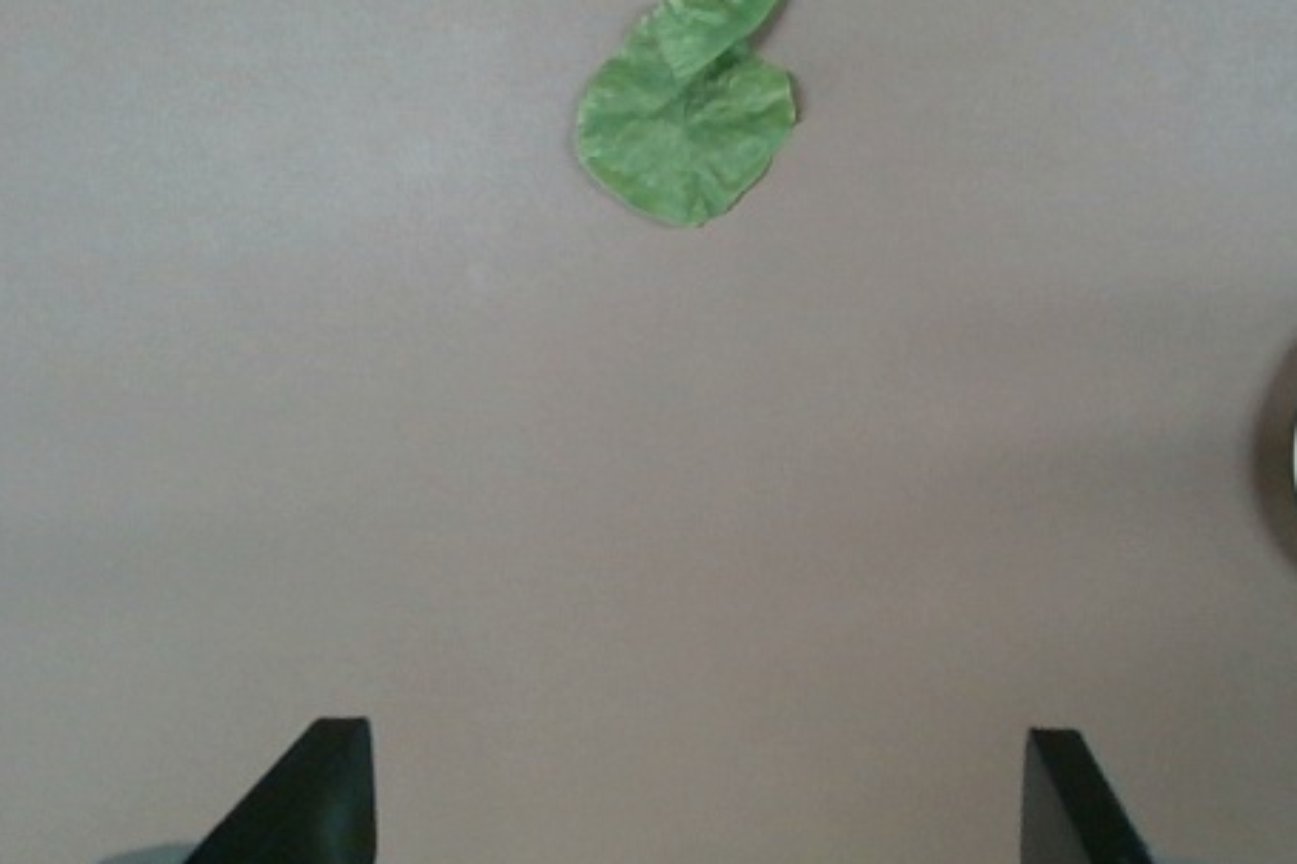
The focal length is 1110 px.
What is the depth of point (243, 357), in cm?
61.7
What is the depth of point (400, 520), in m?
0.631
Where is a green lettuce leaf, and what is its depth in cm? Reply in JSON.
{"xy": [688, 118], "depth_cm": 59.2}
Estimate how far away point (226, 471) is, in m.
0.627
